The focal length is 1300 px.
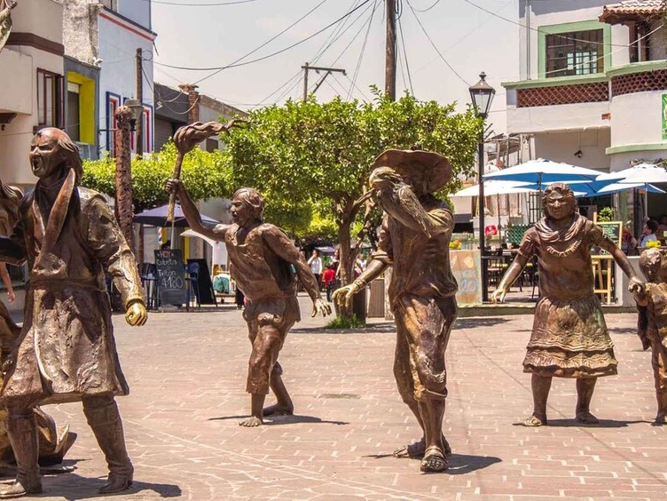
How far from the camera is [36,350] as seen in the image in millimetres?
6211

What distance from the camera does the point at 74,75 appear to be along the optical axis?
1388 inches

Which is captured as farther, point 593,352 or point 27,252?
point 593,352

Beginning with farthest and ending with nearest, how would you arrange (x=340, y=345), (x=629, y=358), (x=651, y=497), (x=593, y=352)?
(x=340, y=345) → (x=629, y=358) → (x=593, y=352) → (x=651, y=497)

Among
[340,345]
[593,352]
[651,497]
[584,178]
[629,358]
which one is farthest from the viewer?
[584,178]

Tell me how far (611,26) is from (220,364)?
67.6ft

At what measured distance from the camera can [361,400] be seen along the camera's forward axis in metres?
10.8

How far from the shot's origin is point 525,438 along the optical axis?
8.57m

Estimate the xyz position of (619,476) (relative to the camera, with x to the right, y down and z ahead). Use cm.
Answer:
(156, 123, 713)

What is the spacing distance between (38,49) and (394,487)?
69.5ft

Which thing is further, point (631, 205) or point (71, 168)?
point (631, 205)

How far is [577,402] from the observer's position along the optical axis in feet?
30.7

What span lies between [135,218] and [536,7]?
13.1 m

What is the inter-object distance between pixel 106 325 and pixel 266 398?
467 cm

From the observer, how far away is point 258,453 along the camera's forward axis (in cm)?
805

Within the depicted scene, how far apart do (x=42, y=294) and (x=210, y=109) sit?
1711 inches

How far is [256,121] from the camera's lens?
19.7 m

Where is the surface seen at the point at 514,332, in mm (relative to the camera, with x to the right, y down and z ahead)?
(2518, 1140, 18150)

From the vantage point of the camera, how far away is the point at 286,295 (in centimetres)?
960

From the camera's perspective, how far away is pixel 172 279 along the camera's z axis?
84.9 feet

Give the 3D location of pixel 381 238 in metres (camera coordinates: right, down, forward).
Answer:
(0.29, -0.07, 7.83)

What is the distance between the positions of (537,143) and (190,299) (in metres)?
10.6

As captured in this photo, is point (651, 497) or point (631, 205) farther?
point (631, 205)
